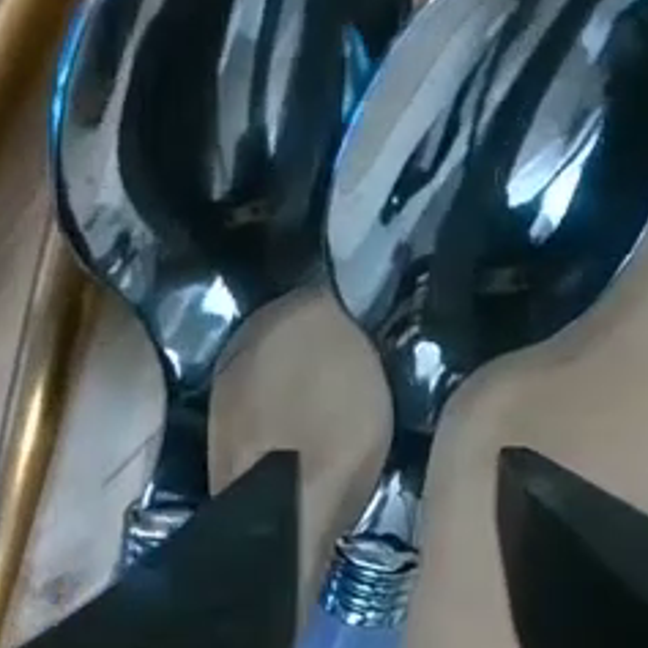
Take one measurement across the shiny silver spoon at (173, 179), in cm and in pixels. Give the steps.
Physical span ~ 2.6 cm
Edge pixels: (57, 139), (317, 230)
Span in the image = sqrt((317 - 57)**2 + (230 - 139)**2) = 275 px
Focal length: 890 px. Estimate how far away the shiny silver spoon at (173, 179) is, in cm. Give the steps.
Distance from the camera = focal length * physical span / span in the image = 890 * 2.6 / 275 = 8.4 cm
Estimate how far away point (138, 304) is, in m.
0.088
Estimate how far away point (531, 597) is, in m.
0.092
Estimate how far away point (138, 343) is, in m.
0.100
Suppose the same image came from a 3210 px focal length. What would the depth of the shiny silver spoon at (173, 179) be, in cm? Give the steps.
Distance from the camera = focal length * physical span / span in the image = 3210 * 2.6 / 275 = 30.3 cm
